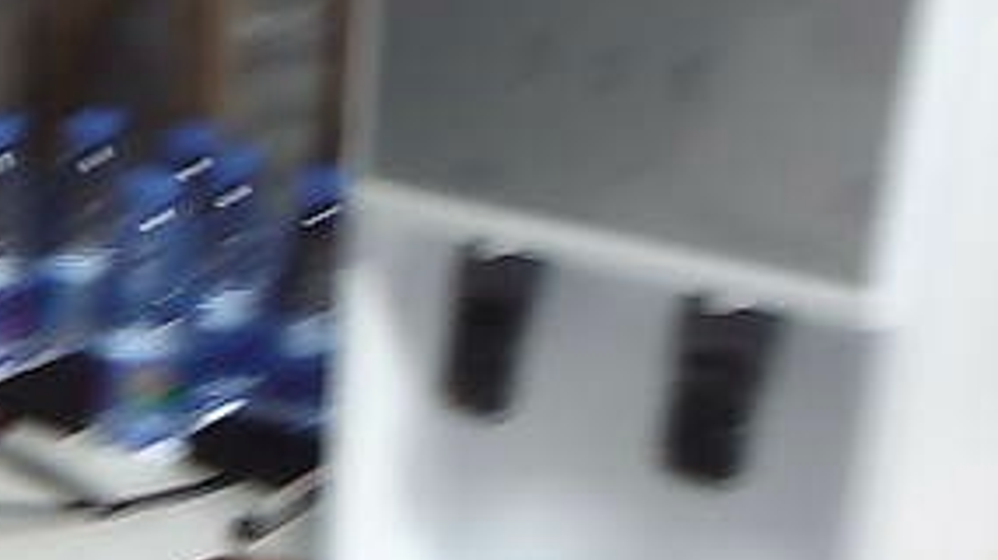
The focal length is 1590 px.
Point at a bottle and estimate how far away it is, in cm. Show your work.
Position in the image: (148, 344)
Edges: (140, 449), (146, 169)
Size in pixels = √((146 - 140)² + (449 - 169)²) = 280 px
Real size ≈ 16.9 cm
Distance = focal length · real size / size in pixels = 1590 · 16.9 / 280 = 96.0 cm
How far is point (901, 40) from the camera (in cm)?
55.7
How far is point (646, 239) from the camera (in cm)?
62.4
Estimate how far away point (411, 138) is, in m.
0.670
